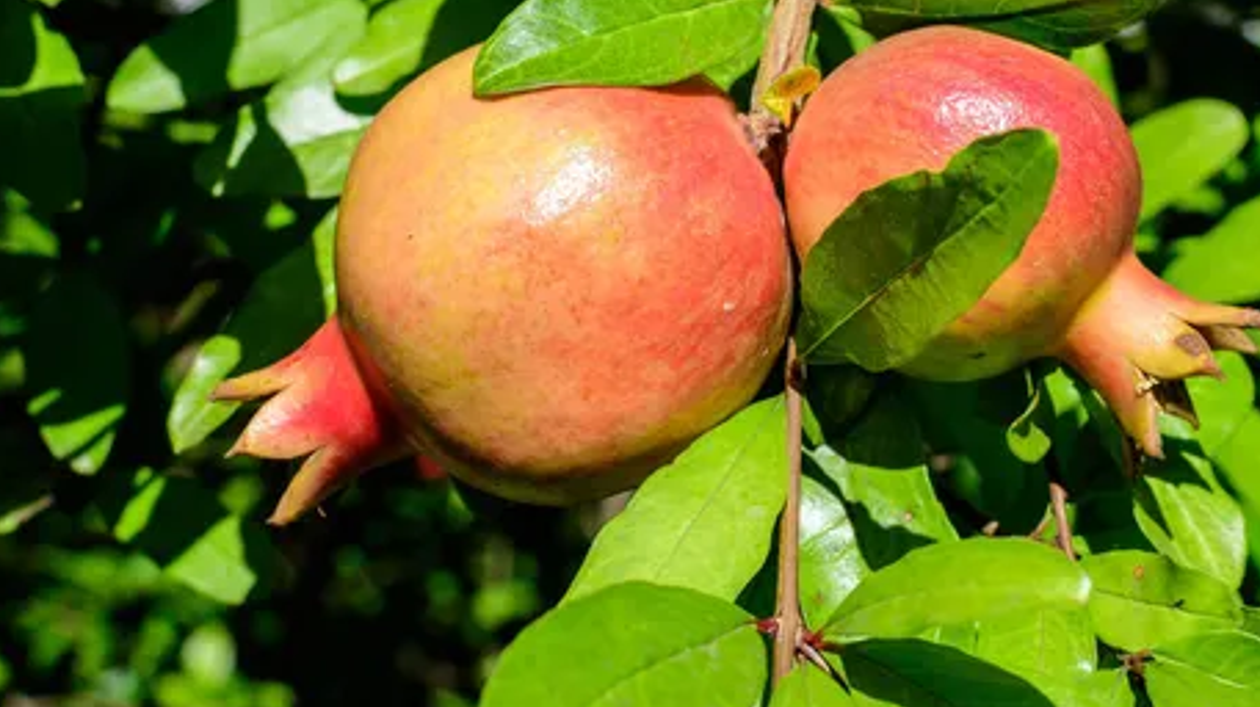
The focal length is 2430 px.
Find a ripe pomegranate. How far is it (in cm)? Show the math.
Position in the image: (531, 294)
Edge pixels: (239, 443), (769, 183)
Apparent size = √((769 - 239)² + (443 - 183)²) = 590 px
Actual size ≈ 8.1 cm
Depth = focal length · actual size / apparent size = 2430 · 8.1 / 590 = 33.4 cm
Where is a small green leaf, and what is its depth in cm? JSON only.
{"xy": [1040, 4], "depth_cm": 35.7}
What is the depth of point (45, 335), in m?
0.478
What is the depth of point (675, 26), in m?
0.359
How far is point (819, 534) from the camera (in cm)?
37.2
